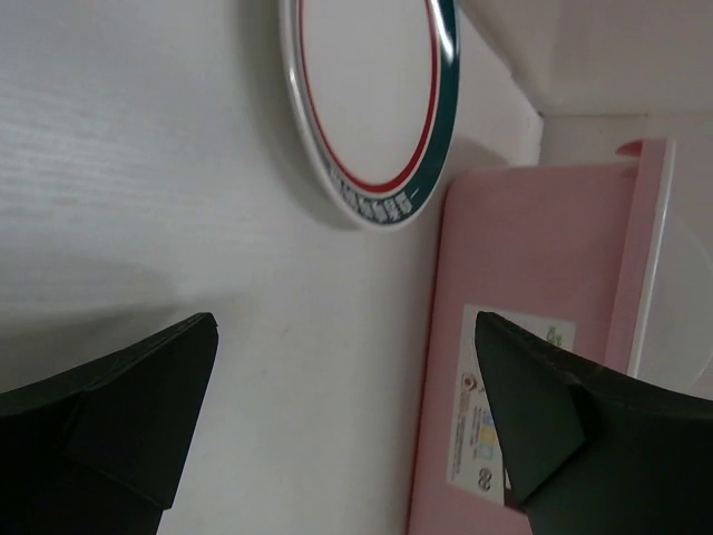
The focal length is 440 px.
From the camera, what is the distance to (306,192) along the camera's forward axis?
0.203 meters

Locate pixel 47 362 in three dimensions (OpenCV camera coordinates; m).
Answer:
(-0.086, 0.024, 0.119)

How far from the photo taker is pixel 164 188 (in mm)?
141

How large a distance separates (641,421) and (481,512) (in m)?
0.328

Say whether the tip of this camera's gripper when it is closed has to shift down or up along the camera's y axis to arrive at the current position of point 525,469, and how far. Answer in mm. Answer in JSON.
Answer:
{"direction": "down", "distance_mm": 32}

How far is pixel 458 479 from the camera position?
1.146 feet

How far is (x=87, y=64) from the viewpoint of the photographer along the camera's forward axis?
0.381 ft

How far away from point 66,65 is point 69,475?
10.0 cm

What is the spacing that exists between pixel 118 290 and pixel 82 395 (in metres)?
0.060

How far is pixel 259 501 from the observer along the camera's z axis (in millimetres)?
205

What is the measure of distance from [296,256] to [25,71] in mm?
118

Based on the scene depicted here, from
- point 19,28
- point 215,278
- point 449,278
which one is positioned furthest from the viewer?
point 449,278

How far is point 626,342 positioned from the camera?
26.3 centimetres

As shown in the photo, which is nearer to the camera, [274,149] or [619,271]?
[274,149]

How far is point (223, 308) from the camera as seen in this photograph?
169 millimetres

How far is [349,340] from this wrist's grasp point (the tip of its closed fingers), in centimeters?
10.7

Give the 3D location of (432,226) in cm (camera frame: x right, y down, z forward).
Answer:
(5.7, -3.7, 34.0)

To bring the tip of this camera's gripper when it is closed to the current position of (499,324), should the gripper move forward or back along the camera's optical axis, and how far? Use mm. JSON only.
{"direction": "back", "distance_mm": 23}

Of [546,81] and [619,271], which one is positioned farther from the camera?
[546,81]

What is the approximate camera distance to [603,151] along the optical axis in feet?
2.234

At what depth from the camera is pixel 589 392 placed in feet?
0.256

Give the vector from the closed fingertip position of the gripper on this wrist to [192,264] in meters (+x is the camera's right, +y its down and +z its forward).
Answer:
(-0.054, -0.019, 0.005)

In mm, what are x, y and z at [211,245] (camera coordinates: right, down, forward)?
(-55, -10, 160)

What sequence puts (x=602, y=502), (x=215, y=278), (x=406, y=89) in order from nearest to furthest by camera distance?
(x=602, y=502) < (x=215, y=278) < (x=406, y=89)

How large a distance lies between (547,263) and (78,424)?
286 mm

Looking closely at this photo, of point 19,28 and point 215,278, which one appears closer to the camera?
point 19,28

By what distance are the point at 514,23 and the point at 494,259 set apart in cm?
22.5
